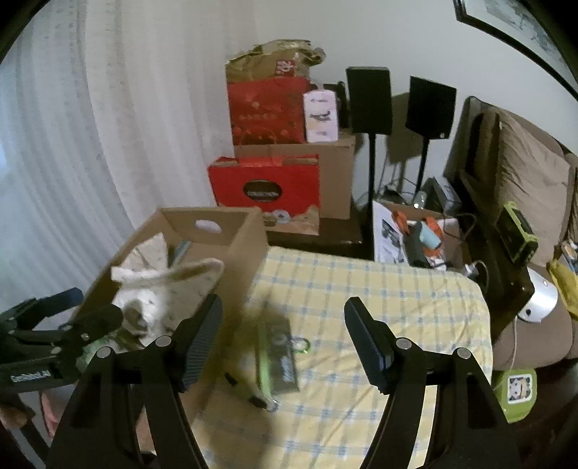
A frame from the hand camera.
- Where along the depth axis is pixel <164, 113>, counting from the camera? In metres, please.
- 0.374 m
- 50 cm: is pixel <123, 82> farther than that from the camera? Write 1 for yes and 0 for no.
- 0
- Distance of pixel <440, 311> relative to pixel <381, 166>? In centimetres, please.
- 84.9 cm
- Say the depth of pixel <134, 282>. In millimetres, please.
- 182 mm
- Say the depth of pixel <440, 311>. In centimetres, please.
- 26.8 cm
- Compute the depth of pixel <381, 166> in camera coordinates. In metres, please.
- 0.947 m
